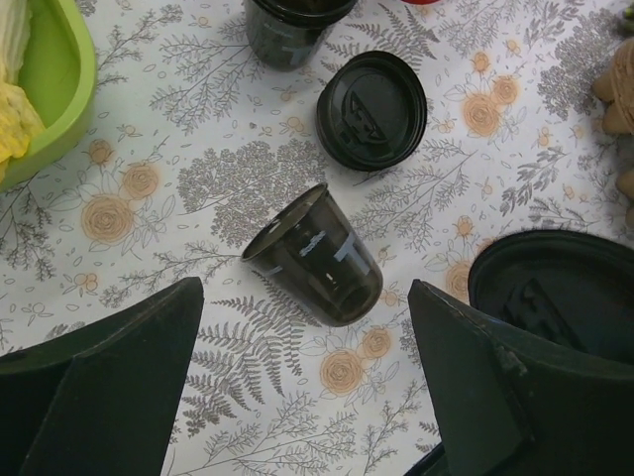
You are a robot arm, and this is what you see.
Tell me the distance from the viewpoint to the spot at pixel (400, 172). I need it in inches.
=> 14.6
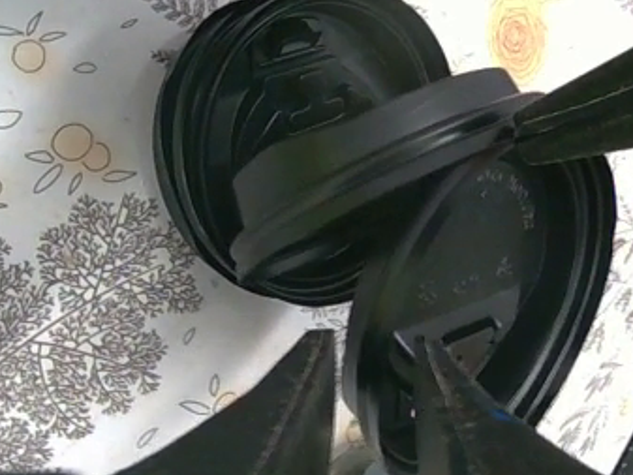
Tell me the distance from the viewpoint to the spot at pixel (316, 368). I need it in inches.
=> 4.7
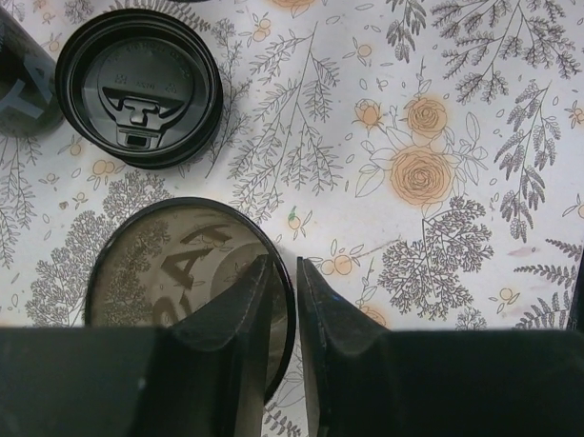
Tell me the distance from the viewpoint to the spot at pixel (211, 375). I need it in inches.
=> 1.8
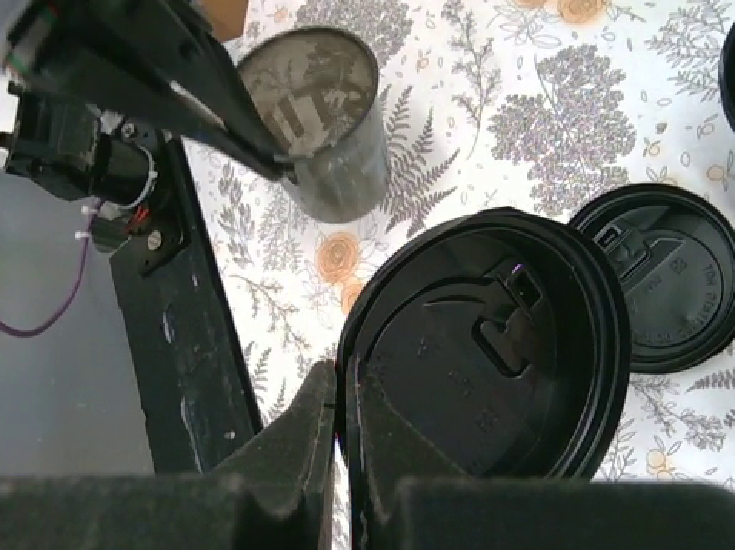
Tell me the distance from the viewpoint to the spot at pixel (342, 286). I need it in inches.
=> 18.0
